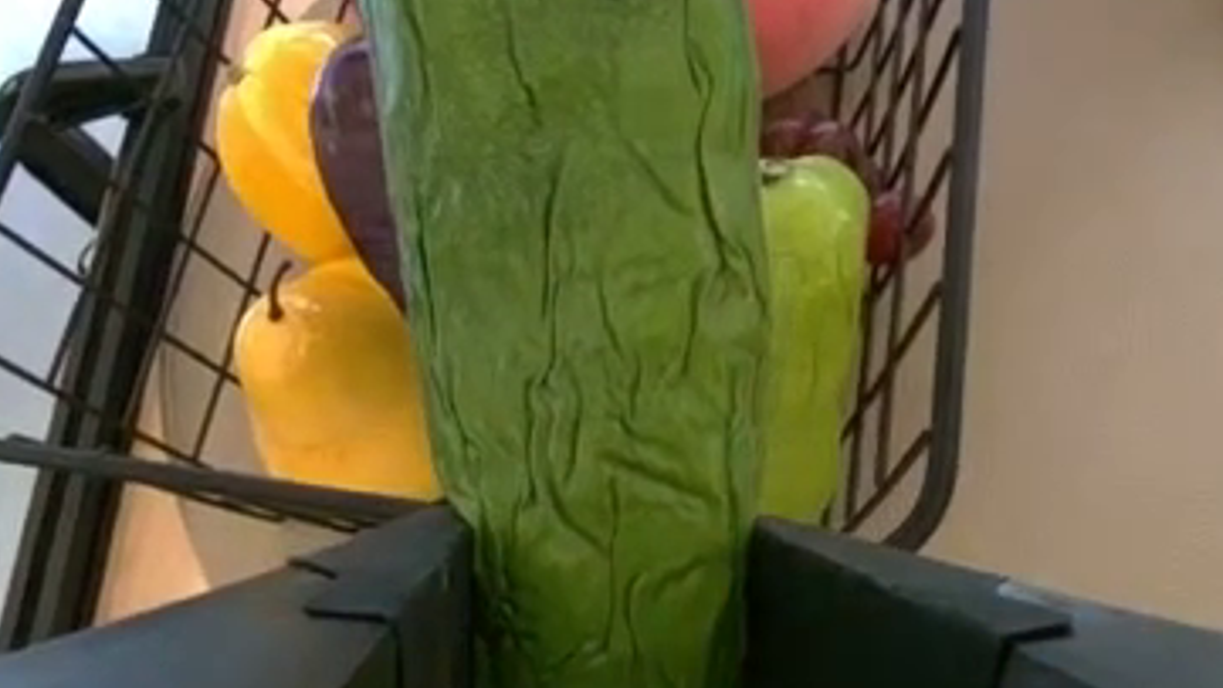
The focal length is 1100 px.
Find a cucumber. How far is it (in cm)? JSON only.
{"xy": [574, 269], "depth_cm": 10.2}
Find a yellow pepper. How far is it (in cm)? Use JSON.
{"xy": [333, 377], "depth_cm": 27.7}
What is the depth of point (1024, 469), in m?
0.304
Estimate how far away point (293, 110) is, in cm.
30.8
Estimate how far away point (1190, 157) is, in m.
0.328
